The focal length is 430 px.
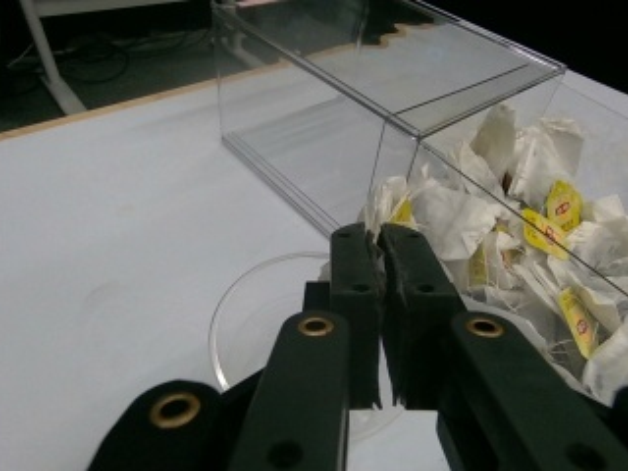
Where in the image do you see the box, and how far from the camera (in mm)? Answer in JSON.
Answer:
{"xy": [387, 89], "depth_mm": 394}

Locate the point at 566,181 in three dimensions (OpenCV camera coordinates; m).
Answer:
(0.166, -0.035, 0.272)

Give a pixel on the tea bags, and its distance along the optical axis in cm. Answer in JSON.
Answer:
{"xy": [544, 244], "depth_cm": 21.6}

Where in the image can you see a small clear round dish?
[260,303]

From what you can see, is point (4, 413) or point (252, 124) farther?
point (252, 124)

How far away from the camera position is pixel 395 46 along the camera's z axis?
1.209 feet

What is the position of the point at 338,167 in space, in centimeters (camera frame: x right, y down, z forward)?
(1.5, -4.1, 25.9)

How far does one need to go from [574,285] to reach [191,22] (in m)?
2.29

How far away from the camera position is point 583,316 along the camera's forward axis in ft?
0.66

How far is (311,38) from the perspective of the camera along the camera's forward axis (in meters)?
0.36

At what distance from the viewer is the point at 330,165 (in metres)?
0.26

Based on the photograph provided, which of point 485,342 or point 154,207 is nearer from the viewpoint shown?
point 485,342

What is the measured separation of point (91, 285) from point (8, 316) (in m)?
0.04

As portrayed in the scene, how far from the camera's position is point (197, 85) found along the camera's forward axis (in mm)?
437

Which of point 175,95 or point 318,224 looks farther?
point 175,95

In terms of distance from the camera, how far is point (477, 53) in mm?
312

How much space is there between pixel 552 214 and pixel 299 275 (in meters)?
0.18

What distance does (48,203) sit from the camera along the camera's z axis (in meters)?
0.30

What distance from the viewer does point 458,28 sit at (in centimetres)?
31.7

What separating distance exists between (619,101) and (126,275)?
0.58 meters
